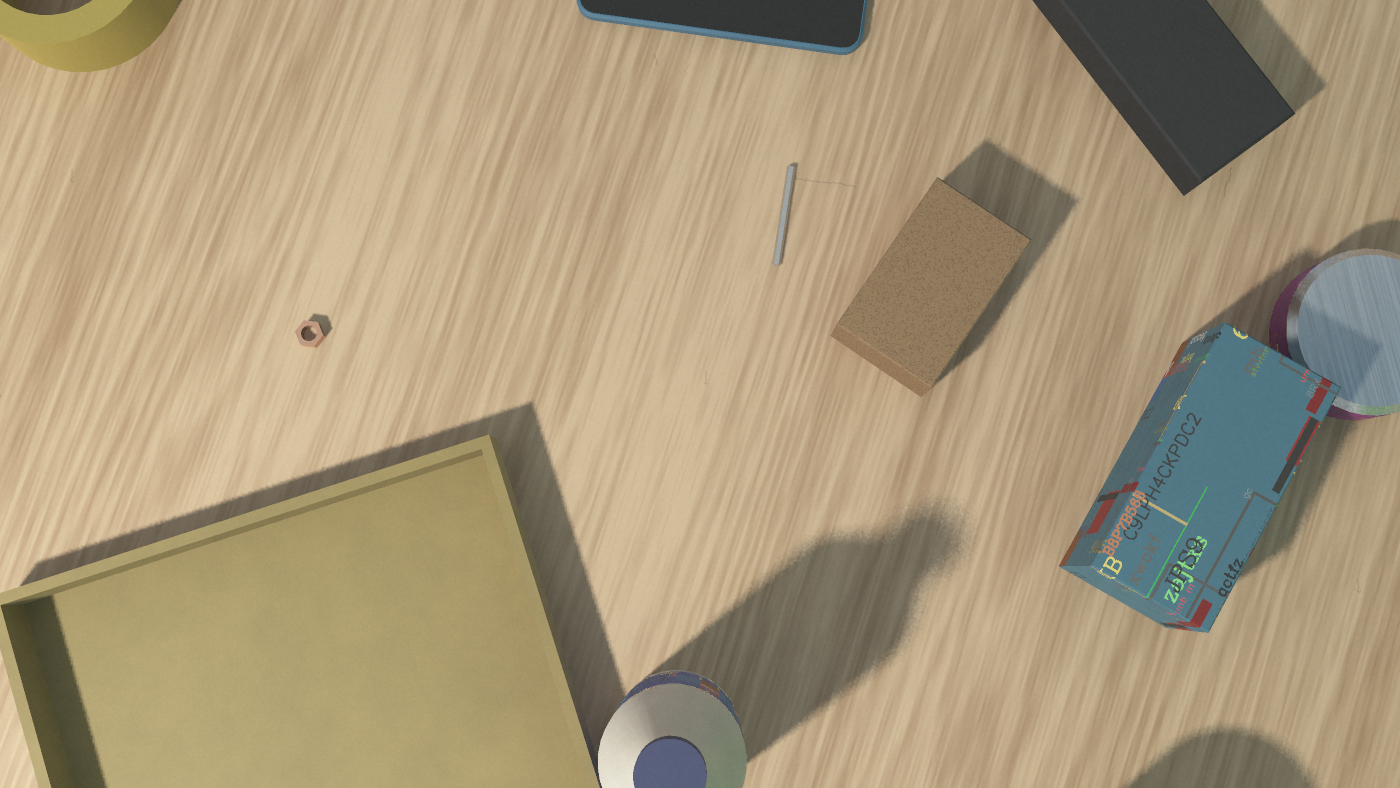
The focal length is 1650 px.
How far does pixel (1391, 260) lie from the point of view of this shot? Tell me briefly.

Close to 83.3 cm.

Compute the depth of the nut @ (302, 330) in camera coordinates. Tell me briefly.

86.0 cm or so.

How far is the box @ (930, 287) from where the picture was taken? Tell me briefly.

It's roughly 82.4 cm from the lens.

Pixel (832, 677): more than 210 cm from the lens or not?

No.

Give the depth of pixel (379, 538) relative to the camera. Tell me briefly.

Somewhere near 85.1 cm.

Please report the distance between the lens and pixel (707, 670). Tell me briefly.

84.6 cm, roughly.

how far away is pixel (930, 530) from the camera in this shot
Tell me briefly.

85.3 cm or so.

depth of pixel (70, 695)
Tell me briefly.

About 84.2 cm from the camera.

